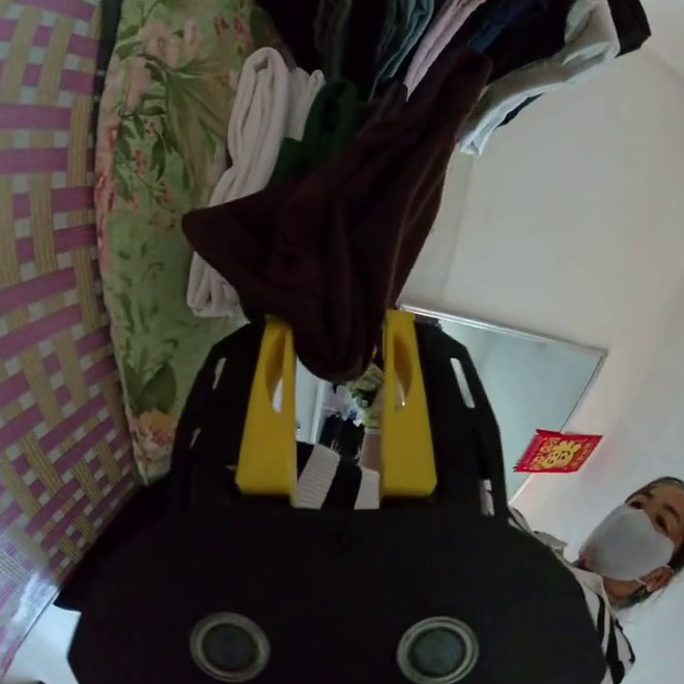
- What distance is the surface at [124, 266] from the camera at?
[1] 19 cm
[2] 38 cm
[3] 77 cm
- 1
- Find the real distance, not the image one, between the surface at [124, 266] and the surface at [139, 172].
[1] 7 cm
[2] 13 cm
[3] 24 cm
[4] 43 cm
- 1
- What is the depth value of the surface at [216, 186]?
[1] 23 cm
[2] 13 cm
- 1
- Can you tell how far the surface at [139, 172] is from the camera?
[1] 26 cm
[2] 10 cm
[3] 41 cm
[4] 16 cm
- 4
